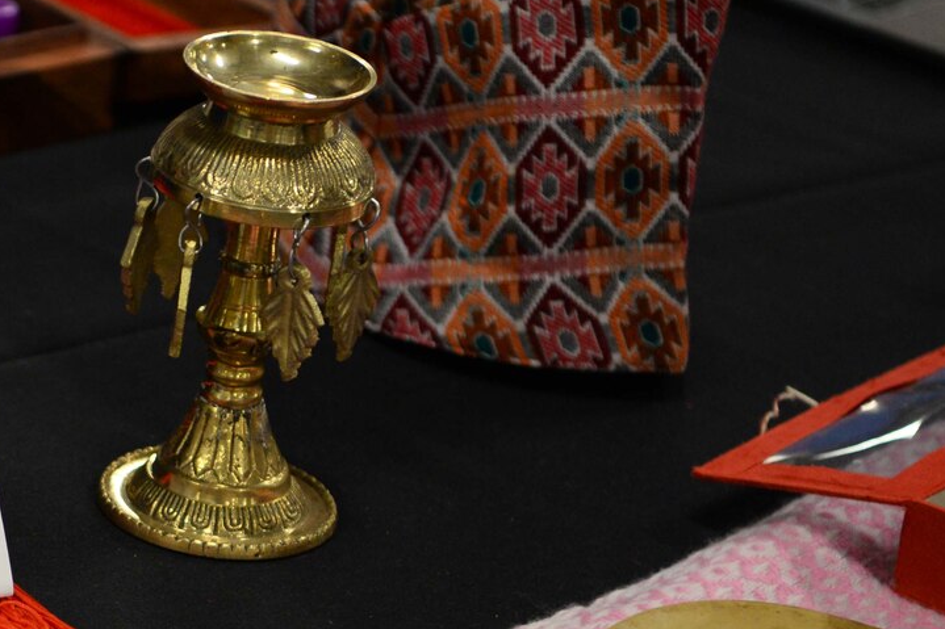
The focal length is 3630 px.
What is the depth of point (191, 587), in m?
1.49
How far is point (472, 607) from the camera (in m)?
1.49
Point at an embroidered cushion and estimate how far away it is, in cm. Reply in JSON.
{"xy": [511, 121], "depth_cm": 160.8}
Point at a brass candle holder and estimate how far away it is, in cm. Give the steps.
Location: (256, 289)
Edges: (209, 552), (283, 37)
Span in pixels = √((283 − 209)² + (552 − 37)²) = 520 px
Real span ≈ 20.7 cm
Distance = focal length × real span / span in pixels = 3630 × 20.7 / 520 = 144.5 cm
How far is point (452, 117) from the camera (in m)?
1.62
